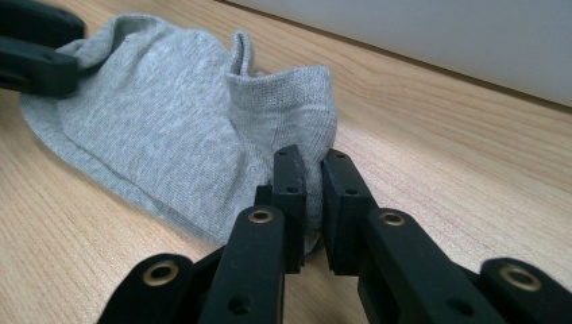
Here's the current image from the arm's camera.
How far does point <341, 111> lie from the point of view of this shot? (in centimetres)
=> I'd estimate 13.3cm.
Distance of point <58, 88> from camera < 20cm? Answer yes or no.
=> Yes
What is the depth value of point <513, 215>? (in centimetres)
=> Maybe 10.0cm.
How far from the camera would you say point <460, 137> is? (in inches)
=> That's 4.6in.
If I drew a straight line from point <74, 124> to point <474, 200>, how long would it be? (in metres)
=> 0.171m or so.
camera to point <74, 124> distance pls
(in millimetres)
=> 136mm, roughly.
